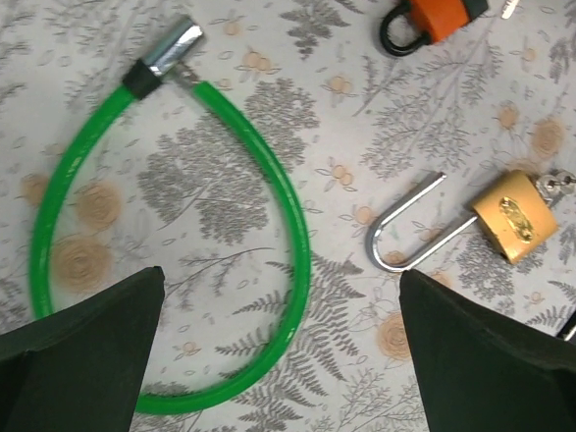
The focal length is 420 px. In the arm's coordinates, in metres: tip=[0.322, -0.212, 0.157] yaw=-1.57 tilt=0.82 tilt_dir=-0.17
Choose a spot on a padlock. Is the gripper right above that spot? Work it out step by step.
Padlock: pixel (443, 5)
Where the gripper would land: (246, 233)
Offset right in the picture ≈ 0.127 m
Offset up in the picture ≈ 0.152 m
Picture right, in the arm's axes = (cos(yaw), sin(yaw)) = (cos(-1.57), sin(-1.57)) = (0.001, -1.000)
Picture up, in the arm's axes = (-sin(yaw), cos(yaw)) = (1.000, 0.001)
Move = offset right × picture right + offset up × picture up = 0.127 × (0.001, -1.000) + 0.152 × (1.000, 0.001) = (0.152, -0.127) m
Goal = tip + move = (0.322, -0.212) + (0.152, -0.127) = (0.474, -0.339) m
Length of the move = √(0.152² + (-0.127)²) = 0.198 m
Lined up (within 0.02 m)? 0.198 ≥ 0.02, so no
